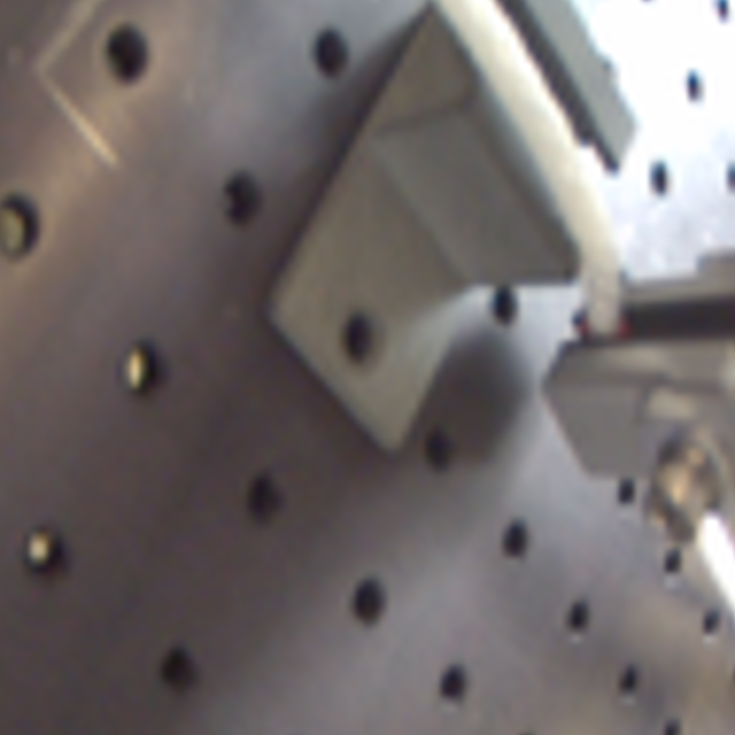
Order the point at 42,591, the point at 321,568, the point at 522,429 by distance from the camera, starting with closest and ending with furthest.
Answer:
the point at 42,591 → the point at 321,568 → the point at 522,429

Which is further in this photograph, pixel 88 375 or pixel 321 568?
pixel 321 568

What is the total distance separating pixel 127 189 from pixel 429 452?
72 millimetres

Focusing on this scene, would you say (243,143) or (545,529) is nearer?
(243,143)

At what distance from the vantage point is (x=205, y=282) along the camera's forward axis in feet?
0.396

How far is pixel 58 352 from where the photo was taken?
0.109 m

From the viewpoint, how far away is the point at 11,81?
103 millimetres

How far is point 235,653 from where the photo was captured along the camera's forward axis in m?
0.126

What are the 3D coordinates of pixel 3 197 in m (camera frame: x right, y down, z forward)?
(-0.050, -0.018, 0.104)

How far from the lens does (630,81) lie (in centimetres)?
17.2

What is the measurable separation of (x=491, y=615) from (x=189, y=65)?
95 millimetres

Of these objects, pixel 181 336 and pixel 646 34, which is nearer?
pixel 181 336

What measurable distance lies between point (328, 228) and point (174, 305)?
0.085ft

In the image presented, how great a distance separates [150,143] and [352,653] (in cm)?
7.2

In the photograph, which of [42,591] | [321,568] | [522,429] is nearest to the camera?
[42,591]

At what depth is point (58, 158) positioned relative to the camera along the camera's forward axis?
0.352 feet

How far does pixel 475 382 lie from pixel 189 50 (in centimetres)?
6.9

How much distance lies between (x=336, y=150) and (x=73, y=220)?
0.044 meters

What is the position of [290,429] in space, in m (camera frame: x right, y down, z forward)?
(-0.012, 0.007, 0.129)

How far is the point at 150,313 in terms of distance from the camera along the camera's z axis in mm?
116

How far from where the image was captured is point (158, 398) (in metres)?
0.117

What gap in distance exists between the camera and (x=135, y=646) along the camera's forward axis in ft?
0.382

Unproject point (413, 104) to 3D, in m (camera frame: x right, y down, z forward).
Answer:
(0.008, -0.033, 0.133)
